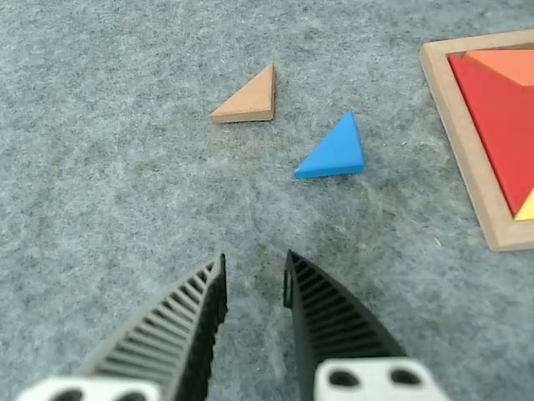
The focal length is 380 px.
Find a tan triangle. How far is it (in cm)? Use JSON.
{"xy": [251, 104], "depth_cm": 20.3}
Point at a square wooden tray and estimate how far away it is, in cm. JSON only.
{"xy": [506, 234], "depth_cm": 16.4}
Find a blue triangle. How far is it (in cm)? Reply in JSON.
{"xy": [338, 154], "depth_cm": 18.6}
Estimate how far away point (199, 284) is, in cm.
11.3
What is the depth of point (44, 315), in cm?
17.2
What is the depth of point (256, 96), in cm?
20.5
